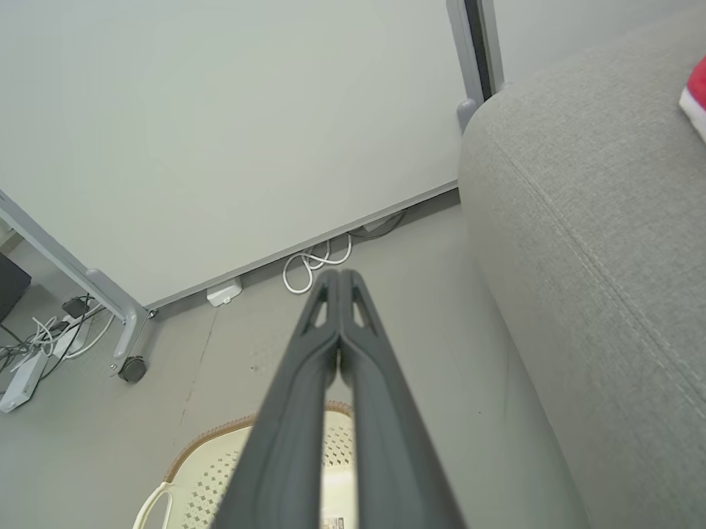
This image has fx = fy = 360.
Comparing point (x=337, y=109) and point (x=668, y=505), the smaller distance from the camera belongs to point (x=668, y=505).
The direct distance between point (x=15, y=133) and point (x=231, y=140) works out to 418 mm.
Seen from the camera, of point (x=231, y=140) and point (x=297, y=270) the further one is point (x=297, y=270).
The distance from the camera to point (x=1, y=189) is 712 mm.
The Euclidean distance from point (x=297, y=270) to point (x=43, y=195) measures 586 mm.
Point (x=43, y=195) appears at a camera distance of 733 mm.
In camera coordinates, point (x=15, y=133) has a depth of 646 mm.
